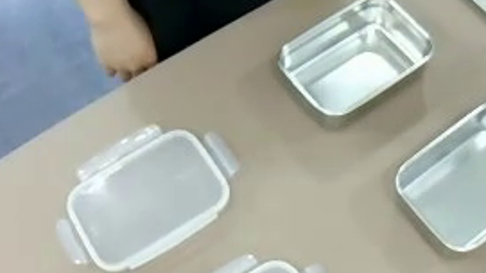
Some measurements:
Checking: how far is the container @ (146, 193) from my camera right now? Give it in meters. Looks like 0.792 m.
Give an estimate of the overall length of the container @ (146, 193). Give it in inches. It's 9.3 in long.
